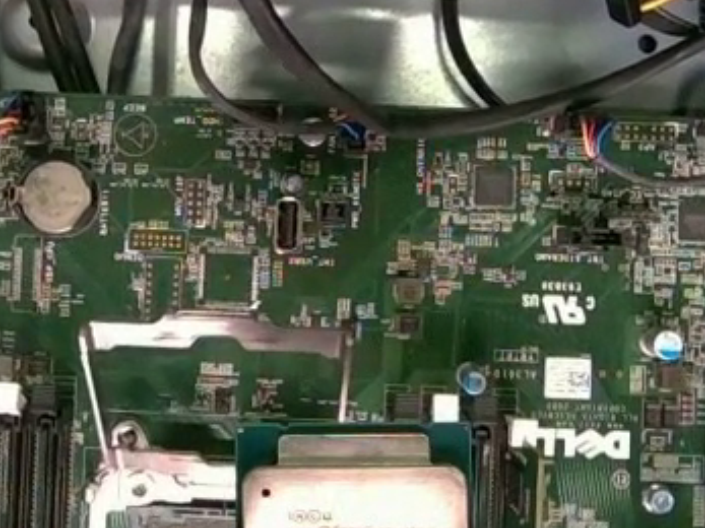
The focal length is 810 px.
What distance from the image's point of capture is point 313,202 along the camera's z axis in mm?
227

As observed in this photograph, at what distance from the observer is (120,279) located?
22.3cm

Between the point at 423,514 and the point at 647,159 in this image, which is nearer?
the point at 423,514

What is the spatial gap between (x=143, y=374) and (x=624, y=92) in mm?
162

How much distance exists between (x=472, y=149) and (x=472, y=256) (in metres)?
0.030

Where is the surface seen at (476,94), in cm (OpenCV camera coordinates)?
(3.7, -5.1, 24.3)

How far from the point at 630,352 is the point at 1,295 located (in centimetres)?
17.8

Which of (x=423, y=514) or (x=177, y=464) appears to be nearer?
(x=423, y=514)

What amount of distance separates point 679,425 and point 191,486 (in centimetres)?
13.7

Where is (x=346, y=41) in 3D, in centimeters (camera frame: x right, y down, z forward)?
(-0.2, -6.7, 24.1)

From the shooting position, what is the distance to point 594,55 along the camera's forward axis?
0.808ft

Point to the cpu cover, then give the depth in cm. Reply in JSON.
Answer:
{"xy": [218, 327], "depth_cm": 22.6}

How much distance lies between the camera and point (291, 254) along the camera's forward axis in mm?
227

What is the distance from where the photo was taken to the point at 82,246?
0.222 metres

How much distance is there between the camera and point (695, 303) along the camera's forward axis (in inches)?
9.28

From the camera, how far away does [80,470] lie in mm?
223

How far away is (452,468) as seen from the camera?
6.18 inches

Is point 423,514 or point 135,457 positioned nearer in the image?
point 423,514
